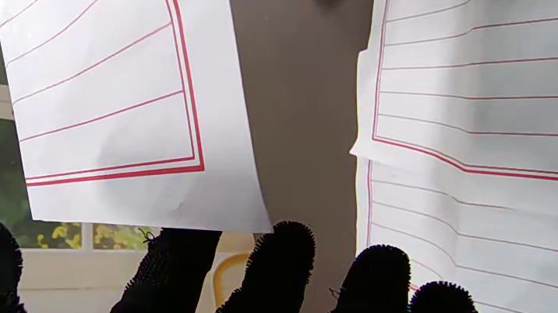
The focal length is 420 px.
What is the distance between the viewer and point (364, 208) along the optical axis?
13.08 inches

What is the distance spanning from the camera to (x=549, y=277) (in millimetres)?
213

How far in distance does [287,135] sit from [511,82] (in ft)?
0.840

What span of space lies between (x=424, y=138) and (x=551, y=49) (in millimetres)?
87

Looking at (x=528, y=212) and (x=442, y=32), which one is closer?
(x=528, y=212)

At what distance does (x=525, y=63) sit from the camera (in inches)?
8.11

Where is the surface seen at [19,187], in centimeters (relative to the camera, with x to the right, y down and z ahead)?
(-29.8, 3.7, 43.9)

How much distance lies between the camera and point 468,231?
230mm

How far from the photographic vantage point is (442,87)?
26.1cm

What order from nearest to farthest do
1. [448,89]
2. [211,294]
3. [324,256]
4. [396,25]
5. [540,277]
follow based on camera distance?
[540,277]
[448,89]
[396,25]
[324,256]
[211,294]

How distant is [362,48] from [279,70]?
143 millimetres

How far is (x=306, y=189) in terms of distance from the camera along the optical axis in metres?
0.416

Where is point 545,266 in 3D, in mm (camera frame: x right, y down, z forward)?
(112, 48, 213)

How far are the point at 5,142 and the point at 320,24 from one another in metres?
0.393

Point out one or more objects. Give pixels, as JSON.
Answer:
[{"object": "lifted sheet", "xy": [102, 30]}]

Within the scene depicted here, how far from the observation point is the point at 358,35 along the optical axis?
0.340 m

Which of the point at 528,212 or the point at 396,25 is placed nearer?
the point at 528,212

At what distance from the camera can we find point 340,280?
1.202ft
